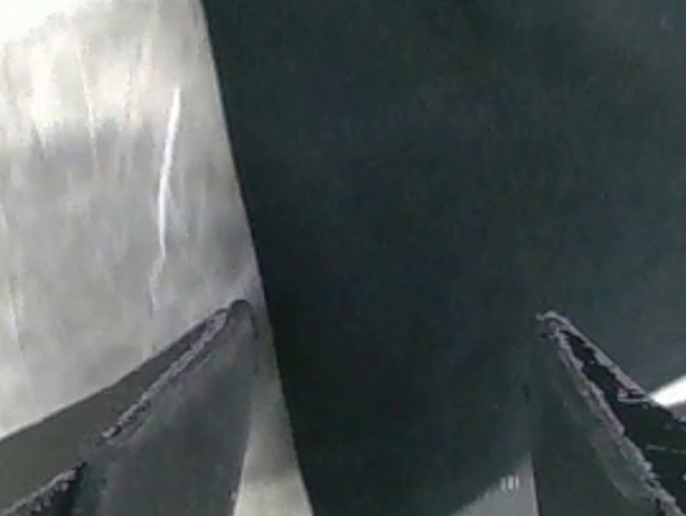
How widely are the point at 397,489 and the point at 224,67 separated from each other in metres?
0.083

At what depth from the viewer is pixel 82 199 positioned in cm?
13.6

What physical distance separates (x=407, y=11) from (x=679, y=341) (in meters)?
0.095

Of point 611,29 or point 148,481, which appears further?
point 611,29

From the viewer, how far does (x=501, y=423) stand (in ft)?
0.601

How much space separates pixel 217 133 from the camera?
0.461 feet

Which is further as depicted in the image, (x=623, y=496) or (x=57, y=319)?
(x=57, y=319)

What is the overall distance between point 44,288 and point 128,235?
0.043ft

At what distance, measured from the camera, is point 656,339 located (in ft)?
0.636

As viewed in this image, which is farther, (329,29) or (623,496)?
(329,29)

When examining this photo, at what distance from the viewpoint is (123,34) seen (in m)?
0.130

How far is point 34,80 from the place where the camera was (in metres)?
0.128

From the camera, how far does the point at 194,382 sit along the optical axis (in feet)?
0.389

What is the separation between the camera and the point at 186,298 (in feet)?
0.487

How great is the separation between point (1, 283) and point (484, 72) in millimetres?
76

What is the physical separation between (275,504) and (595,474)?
3.55 inches

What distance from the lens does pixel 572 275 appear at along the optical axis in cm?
17.7

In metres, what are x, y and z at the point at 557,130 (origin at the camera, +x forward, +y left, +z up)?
(0.163, -0.036, 0.021)

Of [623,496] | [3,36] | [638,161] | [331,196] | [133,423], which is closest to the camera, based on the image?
[623,496]

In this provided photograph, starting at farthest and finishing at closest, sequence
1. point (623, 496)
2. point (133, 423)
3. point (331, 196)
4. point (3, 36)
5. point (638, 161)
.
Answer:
point (638, 161)
point (331, 196)
point (3, 36)
point (133, 423)
point (623, 496)

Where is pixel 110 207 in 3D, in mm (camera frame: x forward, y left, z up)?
(138, 31, 7)

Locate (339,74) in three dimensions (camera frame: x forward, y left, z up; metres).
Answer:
(0.143, 0.000, 0.026)

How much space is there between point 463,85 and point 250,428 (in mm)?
64
